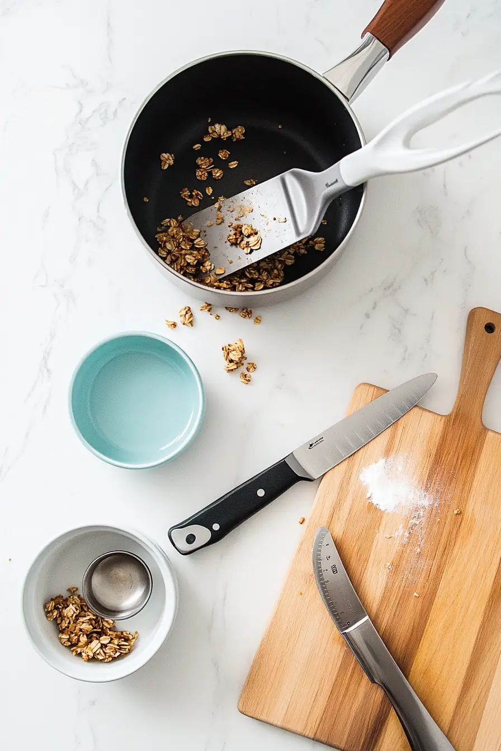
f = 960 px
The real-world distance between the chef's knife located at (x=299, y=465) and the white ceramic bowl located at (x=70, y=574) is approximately 19.6 cm.
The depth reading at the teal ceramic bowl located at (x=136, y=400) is 76.3 cm.
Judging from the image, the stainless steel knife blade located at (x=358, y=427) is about 13.1 cm long.
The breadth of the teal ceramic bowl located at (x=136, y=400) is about 10.5 cm.
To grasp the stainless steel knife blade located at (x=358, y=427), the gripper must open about 2.5 cm.
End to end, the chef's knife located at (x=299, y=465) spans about 24.0 cm.
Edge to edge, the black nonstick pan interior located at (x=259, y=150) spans 18.7 cm.
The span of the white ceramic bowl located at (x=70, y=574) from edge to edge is 11.7 cm.
